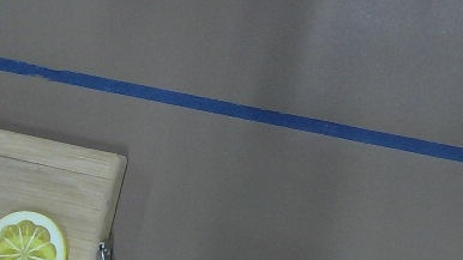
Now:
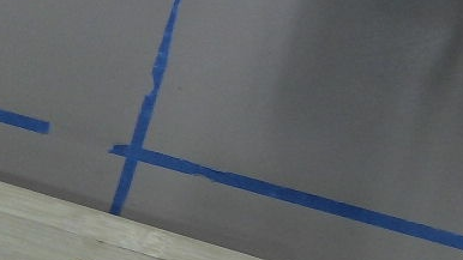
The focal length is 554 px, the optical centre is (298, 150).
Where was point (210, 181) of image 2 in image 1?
[46, 80]
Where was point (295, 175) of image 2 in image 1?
[129, 68]
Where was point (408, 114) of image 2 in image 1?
[236, 3]
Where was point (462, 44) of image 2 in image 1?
out of view
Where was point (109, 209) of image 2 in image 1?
out of view
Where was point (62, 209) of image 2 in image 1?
out of view
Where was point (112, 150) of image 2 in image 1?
out of view
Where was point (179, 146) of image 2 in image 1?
[15, 48]
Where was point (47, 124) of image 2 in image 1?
out of view
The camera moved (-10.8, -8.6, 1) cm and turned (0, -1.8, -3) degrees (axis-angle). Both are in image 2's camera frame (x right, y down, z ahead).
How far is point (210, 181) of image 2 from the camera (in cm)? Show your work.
Same point in image 1: (46, 80)
Lens distortion: small
Without the rotation = (46, 80) rotated by (0, 1.8, 3) degrees = (71, 68)
Disparity in x = 71 - 210 = -139 px
Pixels from centre = 71 - 298 = -227 px
Depth = (focal length * move right - pixels from centre * move ahead) / disparity = (554 * (-10.8) - (-227) * 1) / (-139) = (-5983.2 - (-227)) / (-139) = -5756.2 / (-139) = 41.4 cm
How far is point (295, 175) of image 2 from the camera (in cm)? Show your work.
Same point in image 1: (129, 68)
Lens distortion: small
Without the rotation = (129, 68) rotated by (0, 1.8, 3) degrees = (152, 61)
Disparity in x = 152 - 295 = -143 px
Pixels from centre = 152 - 298 = -146 px
Depth = (focal length * move right - pixels from centre * move ahead) / disparity = (554 * (-10.8) - (-146) * 1) / (-143) = (-5983.2 - (-146)) / (-143) = -5837.2 / (-143) = 40.8 cm
